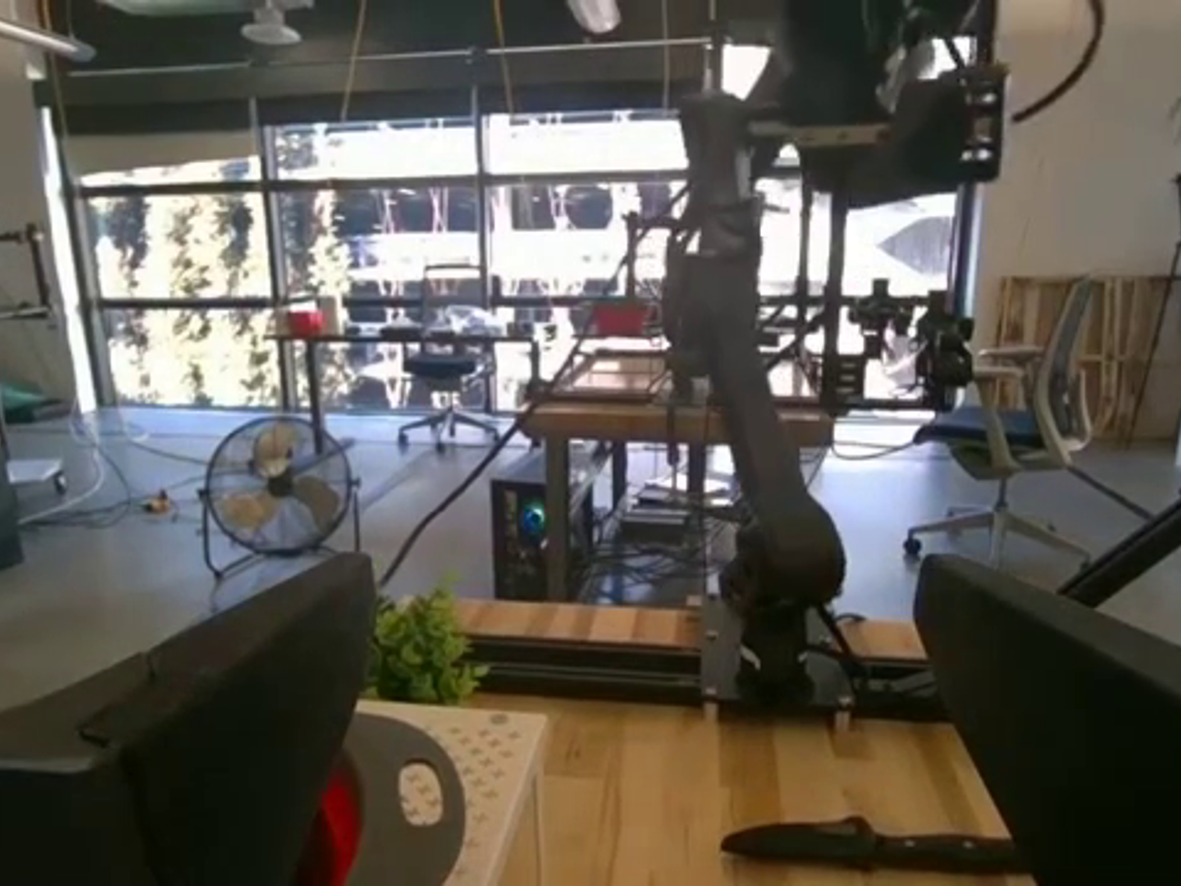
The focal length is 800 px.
> What would you say the width of the fan at (279,483) is?
I'd put it at 0.57 metres.
> Seen from the camera, which is farther off, the black-handled knife or the fan at (279,483)?
The fan sits farther back.
> how far is the black-handled knife at (842,845) from the fan at (279,483) in real life
I'd say 2.95 metres.
